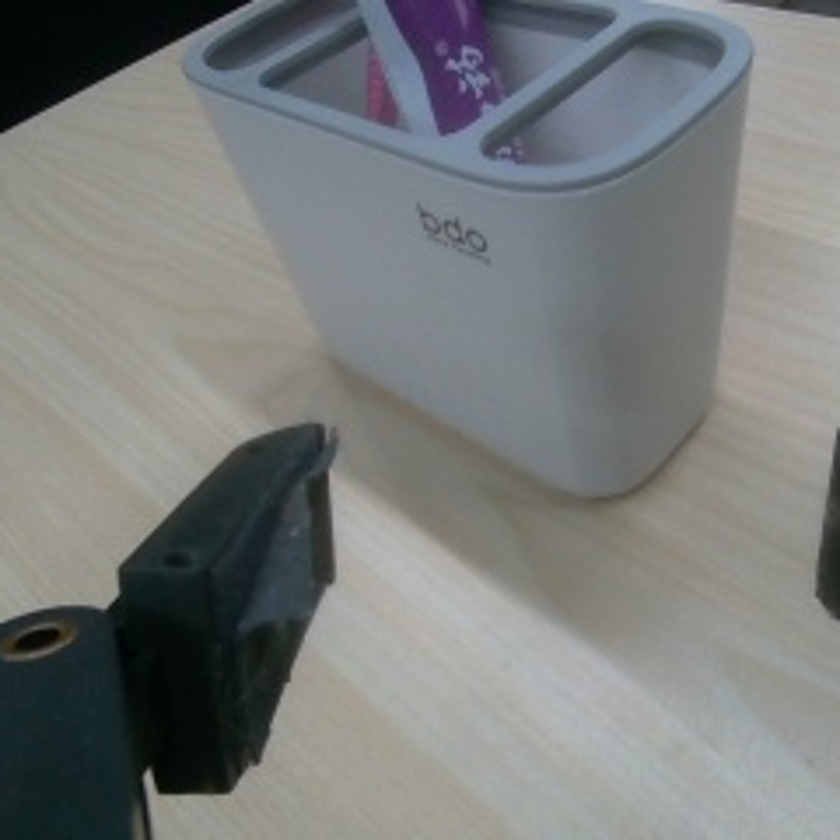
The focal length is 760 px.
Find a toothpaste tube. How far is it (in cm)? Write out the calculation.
Position in the image: (428, 61)
Endpoints: (385, 74), (485, 41)
Size in pixels = √((485 − 385)² + (74 − 41)²) = 105 px
Real size ≈ 2.9 cm
Depth = focal length × real size ÷ size in pixels = 760 × 2.9 ÷ 105 = 21.0 cm
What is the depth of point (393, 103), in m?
0.213
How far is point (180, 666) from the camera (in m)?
0.067
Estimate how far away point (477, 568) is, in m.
0.222
